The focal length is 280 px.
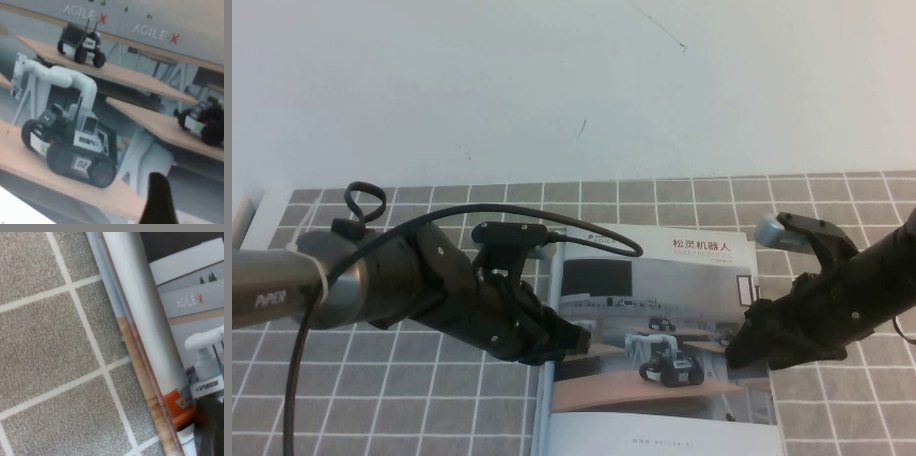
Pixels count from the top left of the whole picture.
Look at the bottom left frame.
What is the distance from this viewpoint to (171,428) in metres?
0.131

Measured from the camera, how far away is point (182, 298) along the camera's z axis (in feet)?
0.425

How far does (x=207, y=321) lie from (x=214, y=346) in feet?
0.038

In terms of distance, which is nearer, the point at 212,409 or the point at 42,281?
the point at 212,409

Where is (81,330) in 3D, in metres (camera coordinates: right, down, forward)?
(-0.014, -0.006, 0.127)

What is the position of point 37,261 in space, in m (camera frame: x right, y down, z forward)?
(-0.032, -0.035, 0.122)

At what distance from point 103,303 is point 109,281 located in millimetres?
10

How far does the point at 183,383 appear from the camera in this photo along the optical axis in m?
0.131

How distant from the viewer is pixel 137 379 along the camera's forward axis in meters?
0.134

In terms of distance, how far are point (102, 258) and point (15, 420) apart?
79 mm

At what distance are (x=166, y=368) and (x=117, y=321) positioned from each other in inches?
1.24

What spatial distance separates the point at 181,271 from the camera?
5.10 inches

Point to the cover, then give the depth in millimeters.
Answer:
[203,325], 130 millimeters

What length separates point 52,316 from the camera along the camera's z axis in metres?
0.123

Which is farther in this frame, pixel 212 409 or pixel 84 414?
pixel 84 414

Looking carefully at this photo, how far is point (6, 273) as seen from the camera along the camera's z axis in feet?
0.387

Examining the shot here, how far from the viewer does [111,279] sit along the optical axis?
12.7 cm
